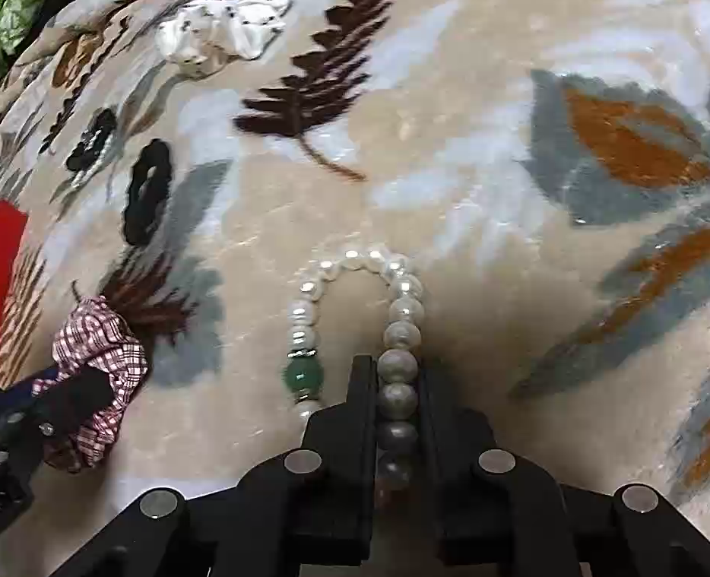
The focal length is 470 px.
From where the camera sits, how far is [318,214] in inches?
6.56

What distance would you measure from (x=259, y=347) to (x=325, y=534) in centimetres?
8.8

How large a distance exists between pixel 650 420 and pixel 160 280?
195 millimetres

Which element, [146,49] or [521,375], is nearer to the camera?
[521,375]

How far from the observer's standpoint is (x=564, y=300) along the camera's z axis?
0.111 meters

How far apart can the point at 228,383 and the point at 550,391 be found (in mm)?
102

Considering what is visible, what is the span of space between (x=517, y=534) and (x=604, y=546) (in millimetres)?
19

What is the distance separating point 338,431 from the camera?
0.308 ft

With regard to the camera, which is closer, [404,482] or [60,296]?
[404,482]

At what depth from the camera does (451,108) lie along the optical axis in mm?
158

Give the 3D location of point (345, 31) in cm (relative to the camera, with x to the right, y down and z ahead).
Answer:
(-0.7, -13.6, 22.1)

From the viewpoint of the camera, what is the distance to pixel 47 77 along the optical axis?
540 millimetres

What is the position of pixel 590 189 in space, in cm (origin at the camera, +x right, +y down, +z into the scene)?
(6.5, -2.6, 11.5)

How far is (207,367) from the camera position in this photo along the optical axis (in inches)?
6.36

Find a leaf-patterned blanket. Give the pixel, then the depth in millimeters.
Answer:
(663,103), 111 millimeters

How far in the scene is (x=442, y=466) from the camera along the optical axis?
8.3cm

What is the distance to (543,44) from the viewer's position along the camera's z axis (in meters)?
0.147

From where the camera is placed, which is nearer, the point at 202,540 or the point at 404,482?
the point at 202,540
